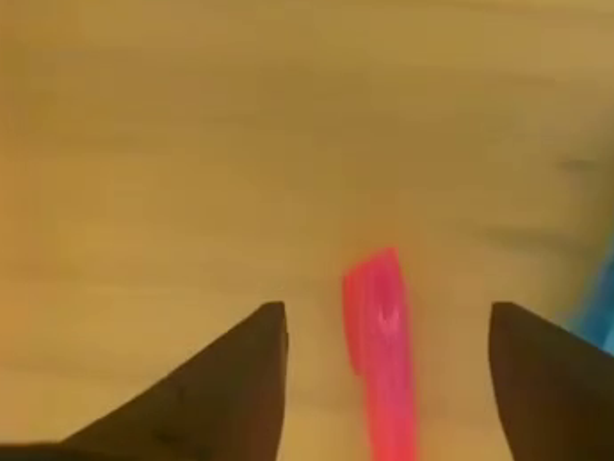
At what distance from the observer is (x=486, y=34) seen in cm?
12.2

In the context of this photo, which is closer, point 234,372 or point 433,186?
point 234,372

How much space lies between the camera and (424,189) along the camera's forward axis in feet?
0.435

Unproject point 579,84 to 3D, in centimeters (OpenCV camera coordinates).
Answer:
(6.0, -3.2, 12.3)

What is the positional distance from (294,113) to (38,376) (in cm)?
9.8

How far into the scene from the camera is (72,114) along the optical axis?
0.136 meters

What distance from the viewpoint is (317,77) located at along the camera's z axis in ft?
0.420

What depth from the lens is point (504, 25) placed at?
0.121 meters

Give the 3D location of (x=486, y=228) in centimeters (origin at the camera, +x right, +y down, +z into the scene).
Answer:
(4.2, 0.0, 13.4)

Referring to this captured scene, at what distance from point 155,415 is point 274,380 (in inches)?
1.06

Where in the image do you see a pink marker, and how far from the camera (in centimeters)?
[383,387], 14.2 centimeters

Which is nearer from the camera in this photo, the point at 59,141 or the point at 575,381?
the point at 575,381

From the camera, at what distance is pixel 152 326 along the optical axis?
0.487 feet

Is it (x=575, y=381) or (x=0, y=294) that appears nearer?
(x=575, y=381)

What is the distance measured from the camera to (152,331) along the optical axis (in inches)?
5.85

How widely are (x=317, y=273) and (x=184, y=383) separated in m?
0.071

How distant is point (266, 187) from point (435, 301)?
0.049m

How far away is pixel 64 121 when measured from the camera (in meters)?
0.136
